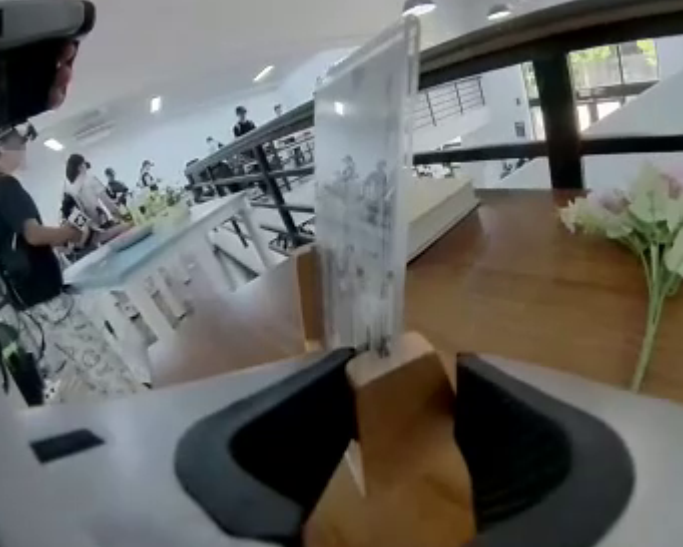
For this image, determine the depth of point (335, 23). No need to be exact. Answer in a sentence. The camera sees point (335, 23) at a depth of 158 inches.
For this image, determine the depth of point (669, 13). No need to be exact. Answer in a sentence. The camera sees point (669, 13) at a depth of 6 inches.
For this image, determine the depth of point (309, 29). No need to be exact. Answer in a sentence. The camera sees point (309, 29) at a depth of 155 inches.
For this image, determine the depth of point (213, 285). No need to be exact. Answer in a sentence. The camera sees point (213, 285) at a depth of 112 inches.
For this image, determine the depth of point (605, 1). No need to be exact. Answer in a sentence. The camera sees point (605, 1) at a depth of 8 inches.
